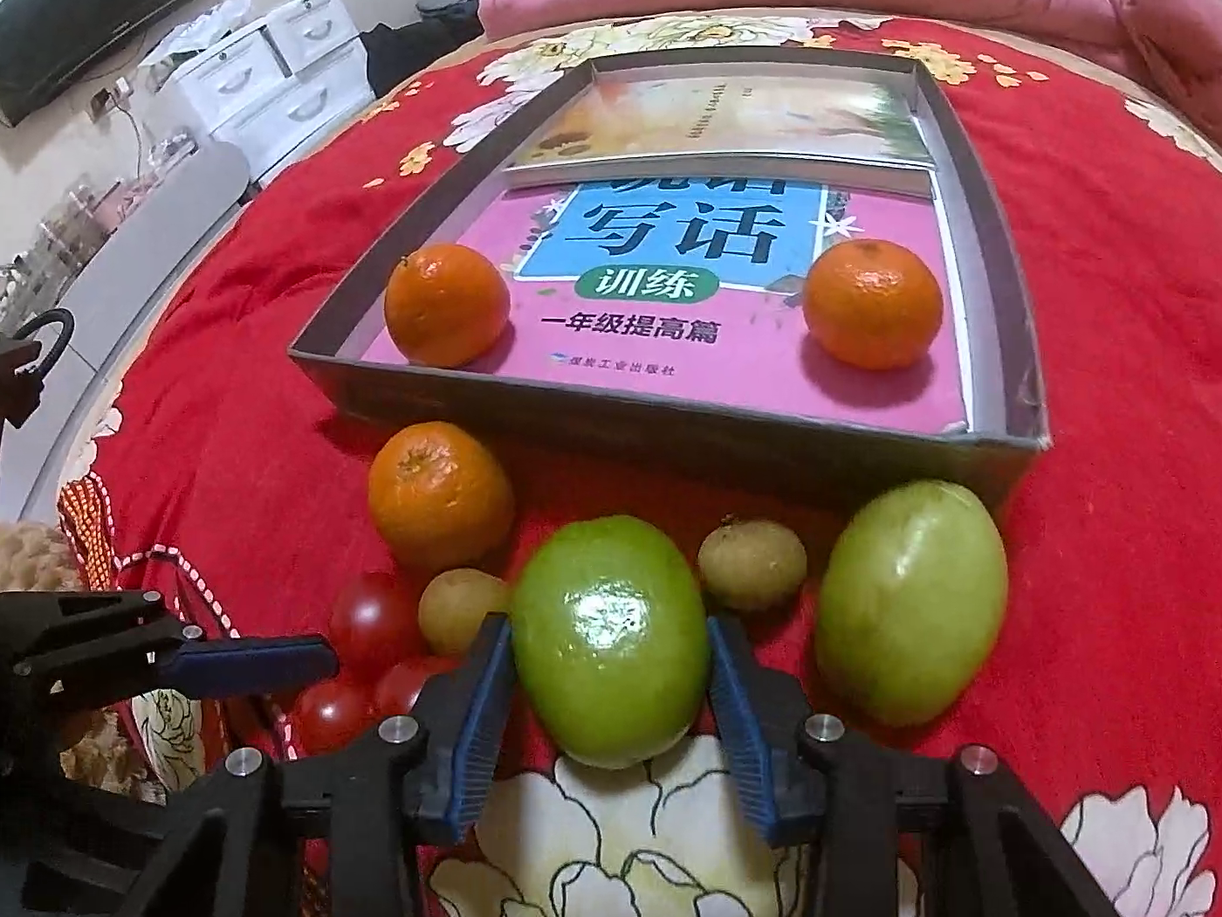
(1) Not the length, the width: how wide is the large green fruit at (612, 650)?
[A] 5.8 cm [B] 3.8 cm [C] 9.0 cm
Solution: B
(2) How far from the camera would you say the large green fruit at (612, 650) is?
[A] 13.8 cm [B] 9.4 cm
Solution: B
